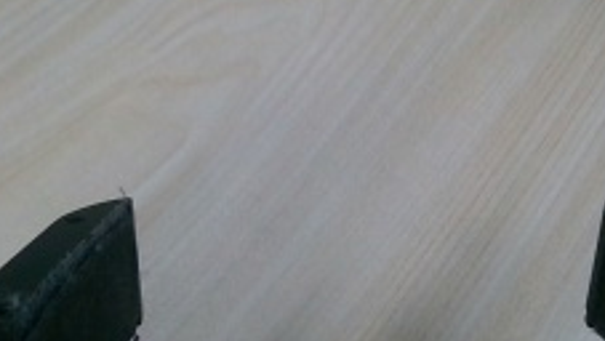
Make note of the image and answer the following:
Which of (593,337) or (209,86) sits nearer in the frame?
(593,337)

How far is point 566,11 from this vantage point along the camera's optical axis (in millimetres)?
189

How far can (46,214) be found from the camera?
6.04 inches

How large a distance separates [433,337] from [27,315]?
98 mm

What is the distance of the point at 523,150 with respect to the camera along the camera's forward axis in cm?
16.2

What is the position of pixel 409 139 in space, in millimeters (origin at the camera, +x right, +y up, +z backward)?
(30, 9, -165)

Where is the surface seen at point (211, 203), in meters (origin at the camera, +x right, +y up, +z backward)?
(-0.024, -0.009, -0.155)

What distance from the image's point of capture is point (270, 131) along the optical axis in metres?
0.17

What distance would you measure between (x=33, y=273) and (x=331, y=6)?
142mm

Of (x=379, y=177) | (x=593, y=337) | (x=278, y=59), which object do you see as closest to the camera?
(x=593, y=337)

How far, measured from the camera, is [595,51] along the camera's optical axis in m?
0.18

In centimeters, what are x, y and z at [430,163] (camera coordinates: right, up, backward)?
(3.6, 0.2, -16.1)

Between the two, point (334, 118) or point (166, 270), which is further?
point (334, 118)

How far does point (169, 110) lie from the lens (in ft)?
0.56

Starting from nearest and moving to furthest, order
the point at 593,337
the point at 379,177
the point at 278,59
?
1. the point at 593,337
2. the point at 379,177
3. the point at 278,59

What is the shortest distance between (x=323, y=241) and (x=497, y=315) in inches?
1.84

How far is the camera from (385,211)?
0.15m

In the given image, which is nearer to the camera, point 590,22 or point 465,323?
point 465,323

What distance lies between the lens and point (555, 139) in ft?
0.54

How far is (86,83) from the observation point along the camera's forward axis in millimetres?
175

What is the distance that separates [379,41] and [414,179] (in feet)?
0.16

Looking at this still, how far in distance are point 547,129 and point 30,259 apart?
14.2 centimetres

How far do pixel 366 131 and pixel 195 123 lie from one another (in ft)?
0.16
